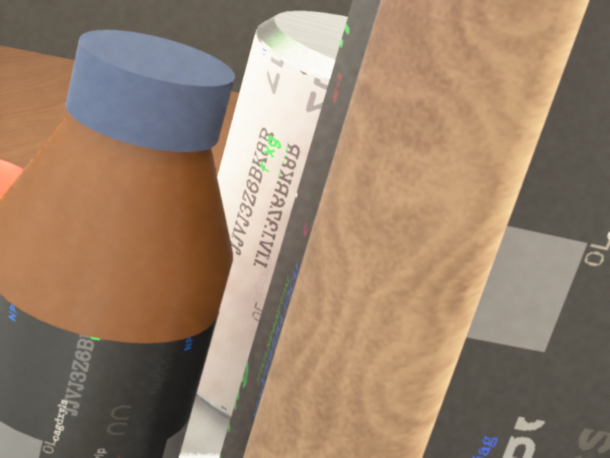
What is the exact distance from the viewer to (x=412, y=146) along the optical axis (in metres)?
0.146

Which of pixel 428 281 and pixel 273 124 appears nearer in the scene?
pixel 428 281

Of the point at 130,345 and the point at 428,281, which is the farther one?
the point at 130,345

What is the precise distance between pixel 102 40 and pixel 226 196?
0.367ft

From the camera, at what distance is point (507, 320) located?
0.694 feet

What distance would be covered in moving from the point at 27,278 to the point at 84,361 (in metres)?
0.019

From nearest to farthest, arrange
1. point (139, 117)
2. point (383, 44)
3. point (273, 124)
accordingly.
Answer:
point (383, 44)
point (139, 117)
point (273, 124)

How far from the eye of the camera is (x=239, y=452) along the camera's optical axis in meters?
0.302

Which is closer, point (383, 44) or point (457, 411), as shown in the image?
point (383, 44)

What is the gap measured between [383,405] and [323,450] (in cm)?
1.1

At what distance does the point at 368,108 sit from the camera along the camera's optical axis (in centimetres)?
15.0

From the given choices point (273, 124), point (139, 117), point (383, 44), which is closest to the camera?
point (383, 44)

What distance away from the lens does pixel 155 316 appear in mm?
225

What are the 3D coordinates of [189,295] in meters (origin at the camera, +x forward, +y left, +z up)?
(0.227, 0.022, -0.013)

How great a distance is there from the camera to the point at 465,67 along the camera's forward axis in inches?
5.59

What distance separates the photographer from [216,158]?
303.2cm

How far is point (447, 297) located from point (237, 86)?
3501mm

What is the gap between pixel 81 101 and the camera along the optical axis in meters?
0.220

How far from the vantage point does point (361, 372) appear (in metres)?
0.157

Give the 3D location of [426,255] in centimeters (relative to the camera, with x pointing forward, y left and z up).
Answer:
(15.1, -1.5, -0.3)

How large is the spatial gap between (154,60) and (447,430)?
3.44 inches

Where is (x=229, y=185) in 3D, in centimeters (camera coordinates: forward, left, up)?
(33.3, 2.1, 1.2)

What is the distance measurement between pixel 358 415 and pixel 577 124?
6.8cm
